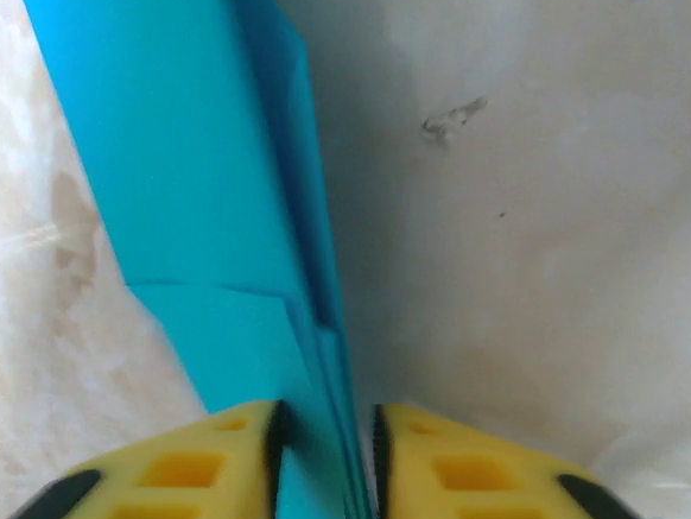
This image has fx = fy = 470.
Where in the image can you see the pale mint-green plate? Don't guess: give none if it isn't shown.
none
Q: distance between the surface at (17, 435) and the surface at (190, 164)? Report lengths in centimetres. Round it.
Approx. 23 cm
